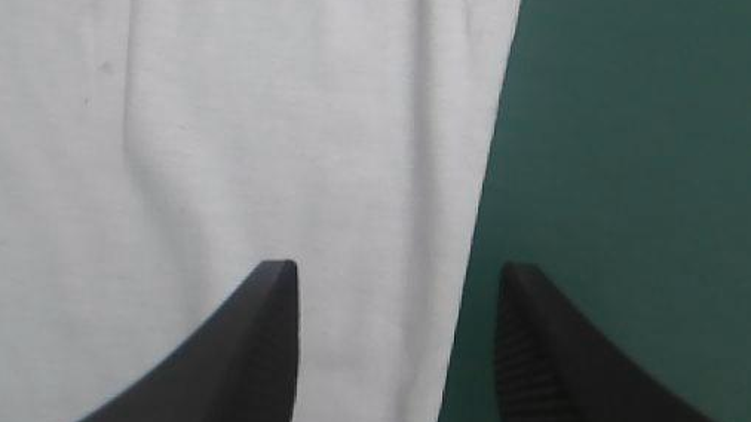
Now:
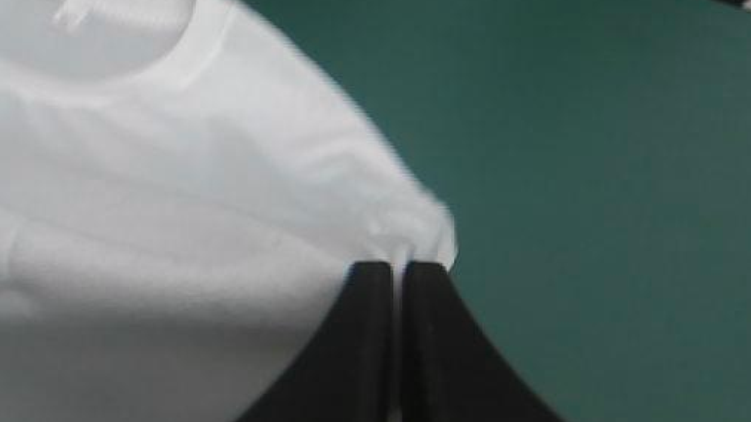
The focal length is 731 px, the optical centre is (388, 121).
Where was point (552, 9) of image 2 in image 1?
out of view
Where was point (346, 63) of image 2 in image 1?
out of view
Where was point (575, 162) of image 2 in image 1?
out of view
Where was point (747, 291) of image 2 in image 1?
out of view
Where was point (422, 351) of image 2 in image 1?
on the gripper
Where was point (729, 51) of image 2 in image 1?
out of view
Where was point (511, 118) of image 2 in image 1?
out of view
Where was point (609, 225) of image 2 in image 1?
out of view
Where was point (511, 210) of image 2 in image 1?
out of view
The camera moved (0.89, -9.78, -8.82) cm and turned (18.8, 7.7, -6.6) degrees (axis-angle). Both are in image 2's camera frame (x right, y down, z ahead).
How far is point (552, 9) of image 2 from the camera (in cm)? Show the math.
In image 1: out of view, so can't triangulate
Estimated depth ≈ 50.2 cm
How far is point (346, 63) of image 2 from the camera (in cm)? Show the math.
In image 1: out of view, so can't triangulate
Estimated depth ≈ 46.6 cm
